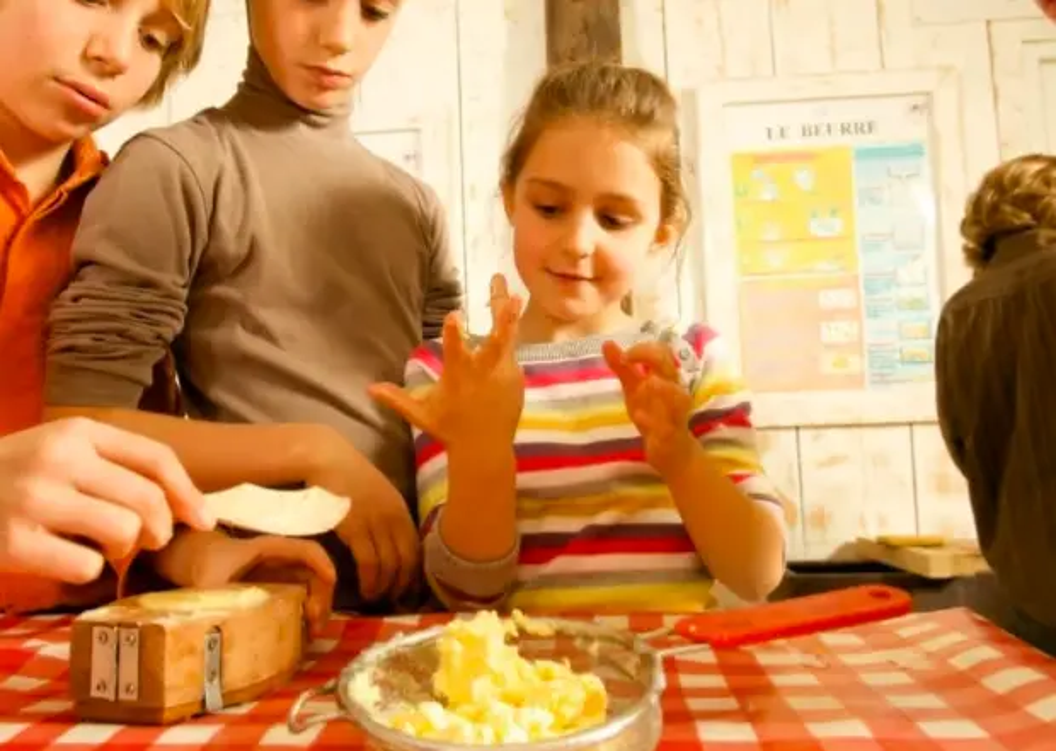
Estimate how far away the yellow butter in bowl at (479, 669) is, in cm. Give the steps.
Edges: (350, 687), (606, 687)
Physical span ~ 14.6 cm
Apparent span = 606 - 350 = 256 px
Focal length ~ 960 px
Distance from the camera = focal length * physical span / apparent span = 960 * 14.6 / 256 = 54.8 cm
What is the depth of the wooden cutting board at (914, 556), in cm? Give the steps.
Edges: (858, 555), (985, 561)
Physical span ~ 24.8 cm
Apparent span = sqrt((985 - 858)**2 + (561 - 555)**2) = 127 px
Distance from the camera = focal length * physical span / apparent span = 960 * 24.8 / 127 = 187.5 cm
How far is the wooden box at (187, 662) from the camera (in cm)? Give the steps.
Edges: (69, 666), (306, 643)
Physical span ~ 14.0 cm
Apparent span = sqrt((306 - 69)**2 + (666 - 643)**2) = 238 px
Distance from the camera = focal length * physical span / apparent span = 960 * 14.0 / 238 = 56.5 cm
